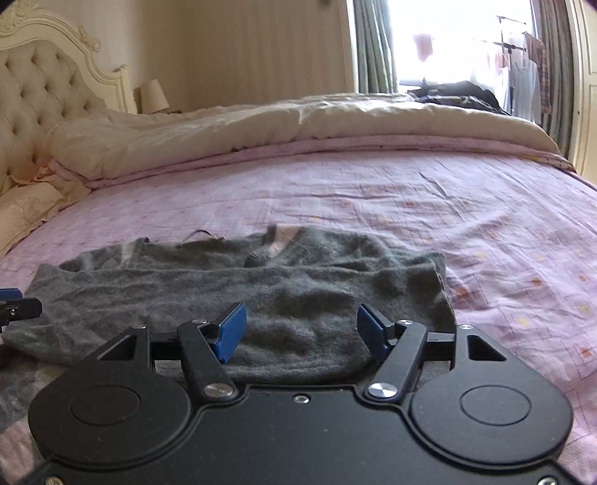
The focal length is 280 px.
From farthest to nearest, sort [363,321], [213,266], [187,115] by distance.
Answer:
[187,115]
[213,266]
[363,321]

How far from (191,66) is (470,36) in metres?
2.406

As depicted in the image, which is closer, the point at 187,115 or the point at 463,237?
the point at 463,237

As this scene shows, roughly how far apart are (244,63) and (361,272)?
224.5 centimetres

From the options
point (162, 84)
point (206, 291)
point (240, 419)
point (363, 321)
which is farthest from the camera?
point (162, 84)

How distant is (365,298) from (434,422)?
13.4 cm

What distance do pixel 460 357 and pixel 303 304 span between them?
122mm

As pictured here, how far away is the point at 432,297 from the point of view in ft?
0.491

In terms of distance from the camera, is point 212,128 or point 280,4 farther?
point 280,4

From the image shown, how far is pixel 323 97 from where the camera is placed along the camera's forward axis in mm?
1039

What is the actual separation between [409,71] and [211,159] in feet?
7.068

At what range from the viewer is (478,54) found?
1556mm

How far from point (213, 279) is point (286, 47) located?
2.084 metres

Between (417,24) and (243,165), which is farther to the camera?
(417,24)

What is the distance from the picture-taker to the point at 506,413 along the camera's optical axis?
39mm

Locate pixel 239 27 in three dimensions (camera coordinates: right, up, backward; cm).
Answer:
(-49.8, 171.3, -167.5)

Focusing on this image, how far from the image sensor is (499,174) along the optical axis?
1.332ft

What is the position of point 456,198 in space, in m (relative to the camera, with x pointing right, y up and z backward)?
(0.206, 0.061, -0.328)

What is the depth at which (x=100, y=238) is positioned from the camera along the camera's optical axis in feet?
1.129

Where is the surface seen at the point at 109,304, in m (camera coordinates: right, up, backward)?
(-0.165, -0.052, -0.193)

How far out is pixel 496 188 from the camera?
35.0cm

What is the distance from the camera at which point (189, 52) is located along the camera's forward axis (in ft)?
6.213

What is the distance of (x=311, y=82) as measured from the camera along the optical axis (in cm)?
178.0
